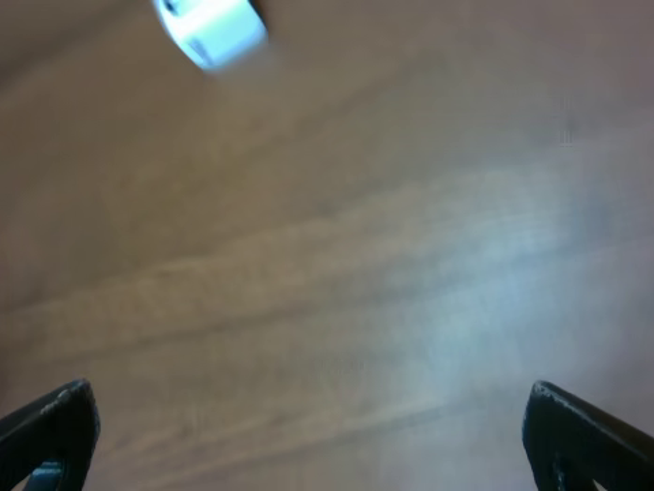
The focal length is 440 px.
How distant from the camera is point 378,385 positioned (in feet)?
1.135

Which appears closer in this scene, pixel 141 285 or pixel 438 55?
pixel 438 55

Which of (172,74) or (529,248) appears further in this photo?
(172,74)

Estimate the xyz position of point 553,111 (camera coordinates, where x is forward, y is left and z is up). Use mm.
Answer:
(341, -172, 102)

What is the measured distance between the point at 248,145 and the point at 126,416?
0.302 m

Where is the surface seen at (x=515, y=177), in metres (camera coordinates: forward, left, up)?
(0.341, -0.143, 0.051)

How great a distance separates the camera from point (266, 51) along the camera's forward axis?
0.474m

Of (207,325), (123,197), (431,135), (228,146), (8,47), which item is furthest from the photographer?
(8,47)

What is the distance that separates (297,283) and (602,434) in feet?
1.080

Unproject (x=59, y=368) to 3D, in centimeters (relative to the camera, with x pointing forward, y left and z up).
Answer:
(48.9, 30.6, -14.1)

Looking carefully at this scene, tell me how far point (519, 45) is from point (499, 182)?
0.118 m

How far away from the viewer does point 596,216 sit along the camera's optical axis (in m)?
0.314

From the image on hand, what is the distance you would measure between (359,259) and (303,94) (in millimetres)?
182

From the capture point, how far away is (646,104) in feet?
1.040

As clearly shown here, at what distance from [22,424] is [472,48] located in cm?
40.6

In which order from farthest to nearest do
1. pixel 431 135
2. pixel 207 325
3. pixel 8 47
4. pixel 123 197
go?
pixel 8 47 → pixel 123 197 → pixel 207 325 → pixel 431 135

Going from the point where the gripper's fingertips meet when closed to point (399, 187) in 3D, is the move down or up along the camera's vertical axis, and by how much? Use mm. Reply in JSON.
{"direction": "up", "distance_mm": 83}

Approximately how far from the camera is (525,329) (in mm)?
316

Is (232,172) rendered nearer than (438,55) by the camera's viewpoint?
No

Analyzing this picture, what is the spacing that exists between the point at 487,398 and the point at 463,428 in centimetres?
2.7

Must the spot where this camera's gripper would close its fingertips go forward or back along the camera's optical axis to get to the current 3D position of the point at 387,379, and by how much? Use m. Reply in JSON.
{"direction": "forward", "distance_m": 0.249}

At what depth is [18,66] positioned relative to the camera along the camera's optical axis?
2.193 feet

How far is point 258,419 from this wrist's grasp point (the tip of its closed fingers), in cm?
31.2

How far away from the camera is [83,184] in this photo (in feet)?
1.793

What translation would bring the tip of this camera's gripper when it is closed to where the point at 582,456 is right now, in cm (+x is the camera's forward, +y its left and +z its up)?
(-1.7, -4.8, -0.2)

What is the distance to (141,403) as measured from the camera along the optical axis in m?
0.433

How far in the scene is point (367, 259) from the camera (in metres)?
0.373
